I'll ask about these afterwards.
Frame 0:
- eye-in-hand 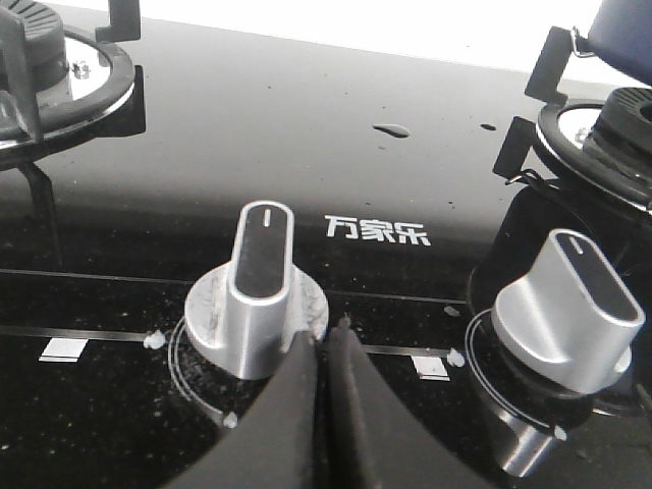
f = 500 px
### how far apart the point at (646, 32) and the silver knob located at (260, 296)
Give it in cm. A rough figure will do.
approx 27 cm

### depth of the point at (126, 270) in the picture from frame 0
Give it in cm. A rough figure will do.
Approximately 18 cm.

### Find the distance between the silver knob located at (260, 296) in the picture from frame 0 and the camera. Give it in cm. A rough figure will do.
It's about 13 cm away.

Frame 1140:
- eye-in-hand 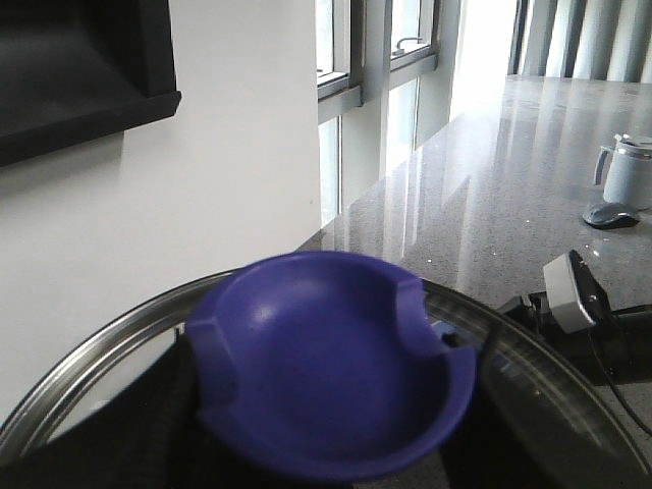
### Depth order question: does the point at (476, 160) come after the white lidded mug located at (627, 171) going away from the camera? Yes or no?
yes

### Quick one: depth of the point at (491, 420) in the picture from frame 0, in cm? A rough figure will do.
That's 16 cm.

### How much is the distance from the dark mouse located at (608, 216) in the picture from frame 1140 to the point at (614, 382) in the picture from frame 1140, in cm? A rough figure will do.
Around 60 cm, point to point.

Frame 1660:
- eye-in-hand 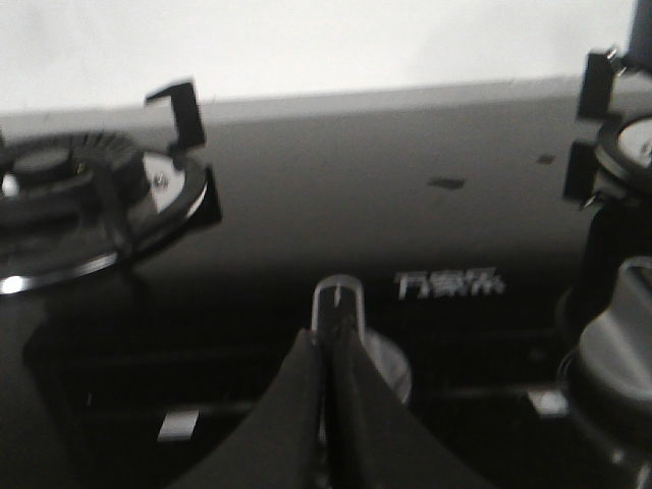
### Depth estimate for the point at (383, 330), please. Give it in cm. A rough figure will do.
Roughly 21 cm from the viewpoint.

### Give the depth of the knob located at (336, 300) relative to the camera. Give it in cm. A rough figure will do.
It's 16 cm away.

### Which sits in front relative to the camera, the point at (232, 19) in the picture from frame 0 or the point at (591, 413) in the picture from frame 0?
The point at (591, 413) in the picture from frame 0 is in front.

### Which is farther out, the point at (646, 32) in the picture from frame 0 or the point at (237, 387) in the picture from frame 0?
The point at (646, 32) in the picture from frame 0 is farther.

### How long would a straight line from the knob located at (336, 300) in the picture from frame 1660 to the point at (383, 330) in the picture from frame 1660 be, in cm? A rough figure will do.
The distance is about 5 cm.

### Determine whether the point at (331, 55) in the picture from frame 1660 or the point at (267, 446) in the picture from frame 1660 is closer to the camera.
The point at (267, 446) in the picture from frame 1660.

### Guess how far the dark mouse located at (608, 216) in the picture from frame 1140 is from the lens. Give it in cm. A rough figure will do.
92 cm.

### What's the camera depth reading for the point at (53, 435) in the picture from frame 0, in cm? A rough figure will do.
Its depth is about 13 cm.

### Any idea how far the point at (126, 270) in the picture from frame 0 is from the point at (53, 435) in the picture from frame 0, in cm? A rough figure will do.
They're about 6 cm apart.

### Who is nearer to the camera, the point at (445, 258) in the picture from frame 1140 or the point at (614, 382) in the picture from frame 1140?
The point at (614, 382) in the picture from frame 1140.

